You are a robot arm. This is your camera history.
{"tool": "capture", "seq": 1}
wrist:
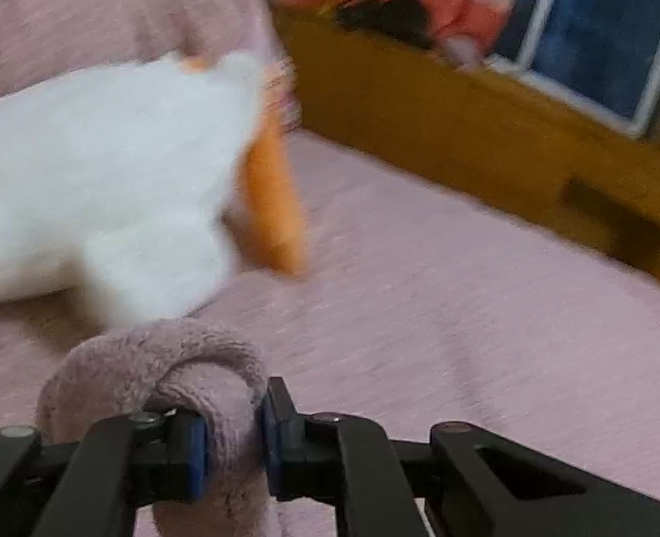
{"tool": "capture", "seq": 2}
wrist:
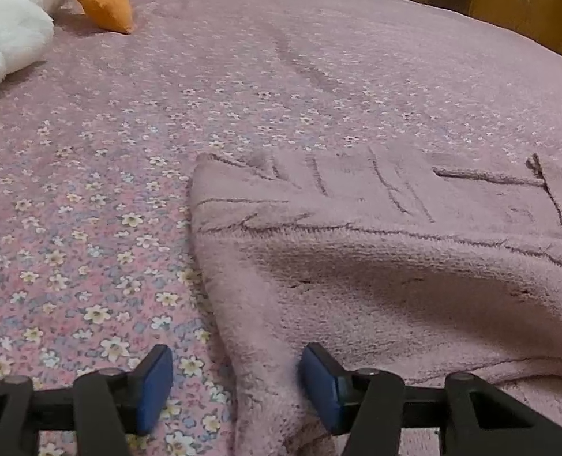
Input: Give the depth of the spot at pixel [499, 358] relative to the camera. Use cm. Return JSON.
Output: {"result_cm": 16.0}
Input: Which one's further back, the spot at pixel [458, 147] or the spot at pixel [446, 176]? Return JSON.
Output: {"result": "spot at pixel [458, 147]"}
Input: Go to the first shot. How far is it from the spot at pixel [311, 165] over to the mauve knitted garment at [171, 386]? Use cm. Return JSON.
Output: {"result_cm": 124.8}
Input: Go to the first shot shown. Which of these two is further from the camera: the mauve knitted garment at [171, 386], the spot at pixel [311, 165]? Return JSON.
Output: {"result": "spot at pixel [311, 165]"}
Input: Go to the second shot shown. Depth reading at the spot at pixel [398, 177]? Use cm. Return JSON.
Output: {"result_cm": 28.2}
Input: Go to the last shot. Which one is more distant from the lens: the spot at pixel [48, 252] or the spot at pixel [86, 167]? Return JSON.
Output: {"result": "spot at pixel [86, 167]"}
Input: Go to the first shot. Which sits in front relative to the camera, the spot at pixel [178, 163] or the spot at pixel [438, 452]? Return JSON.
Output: {"result": "spot at pixel [438, 452]"}
